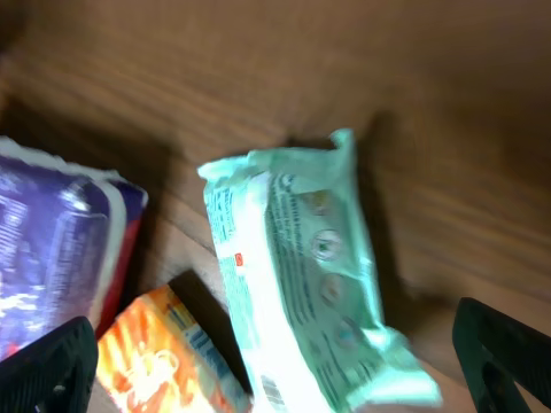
Q1. Across and up/down, how far is the orange box seen at <163, 373> from where the TCP is pointing? Give it in centimetres. Round it. Don't use digits.
A1. Left by four centimetres, down by seven centimetres.

Q2. Along the gripper's pointing direction, would the orange box seen at <163, 373> lie beyond a 7 centimetres advance?
A2. No.

Q3. hmm, the pale green packet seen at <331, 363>... left of my hand or right?
A3. Right.

Q4. What distance along the pointing axis separates the jaws from the pale green packet? Give it in centimetres. Round it. Don't use digits.
A4. Three centimetres.

Q5. To point my fingers straight at the pale green packet, up or down in my image?
A5. Down.

